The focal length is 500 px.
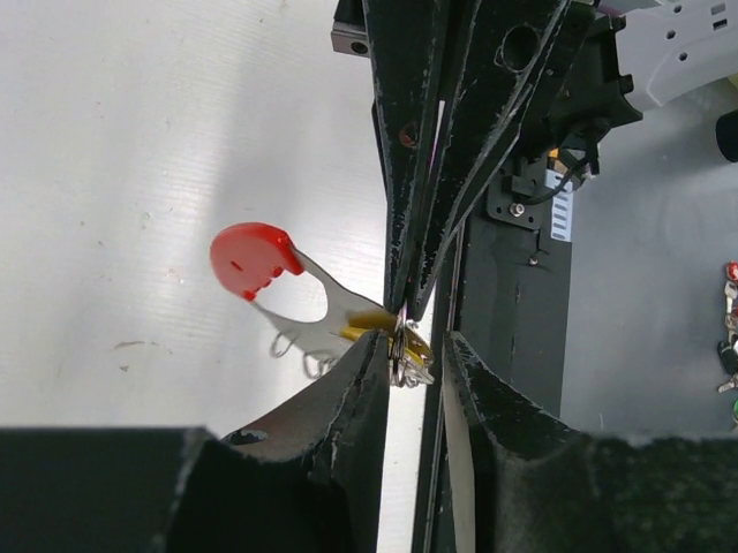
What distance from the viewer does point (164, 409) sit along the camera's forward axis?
1.182 feet

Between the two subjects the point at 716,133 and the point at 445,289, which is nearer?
the point at 445,289

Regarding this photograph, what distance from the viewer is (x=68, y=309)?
0.35 meters

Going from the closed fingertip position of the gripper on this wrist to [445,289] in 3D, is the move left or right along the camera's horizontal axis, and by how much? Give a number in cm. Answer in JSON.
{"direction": "right", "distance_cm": 5.8}

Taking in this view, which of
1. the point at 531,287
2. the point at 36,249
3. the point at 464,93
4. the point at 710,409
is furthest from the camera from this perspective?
the point at 710,409

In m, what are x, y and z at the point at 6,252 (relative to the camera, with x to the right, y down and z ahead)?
(-0.228, -0.015, 0.338)

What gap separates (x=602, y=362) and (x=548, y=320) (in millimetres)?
89

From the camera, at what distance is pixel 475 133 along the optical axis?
12.3cm

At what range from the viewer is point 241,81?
0.41 meters

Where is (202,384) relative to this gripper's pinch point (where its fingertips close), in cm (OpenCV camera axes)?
(-13.2, 5.8, 22.3)

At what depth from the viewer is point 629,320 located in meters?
0.54

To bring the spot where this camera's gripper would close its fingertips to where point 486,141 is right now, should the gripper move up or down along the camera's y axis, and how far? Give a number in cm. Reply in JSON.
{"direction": "up", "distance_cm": 5.4}

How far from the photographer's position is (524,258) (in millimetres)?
492

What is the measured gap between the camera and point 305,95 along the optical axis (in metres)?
0.42

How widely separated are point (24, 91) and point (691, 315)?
2.275 ft

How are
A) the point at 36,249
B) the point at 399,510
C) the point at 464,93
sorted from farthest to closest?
the point at 399,510, the point at 36,249, the point at 464,93

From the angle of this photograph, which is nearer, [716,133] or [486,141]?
[486,141]

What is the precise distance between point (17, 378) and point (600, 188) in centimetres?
55.0

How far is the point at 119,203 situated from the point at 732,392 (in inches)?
28.45

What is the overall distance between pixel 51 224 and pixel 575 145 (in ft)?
1.33

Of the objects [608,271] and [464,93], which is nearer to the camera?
[464,93]

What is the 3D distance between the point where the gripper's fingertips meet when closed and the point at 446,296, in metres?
0.31

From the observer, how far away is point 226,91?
40.0 centimetres

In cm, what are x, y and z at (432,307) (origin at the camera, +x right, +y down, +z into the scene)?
(5.9, 2.8, 45.0)

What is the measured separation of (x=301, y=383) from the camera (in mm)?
397

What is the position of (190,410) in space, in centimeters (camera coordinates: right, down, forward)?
(-12.5, 9.5, 36.6)
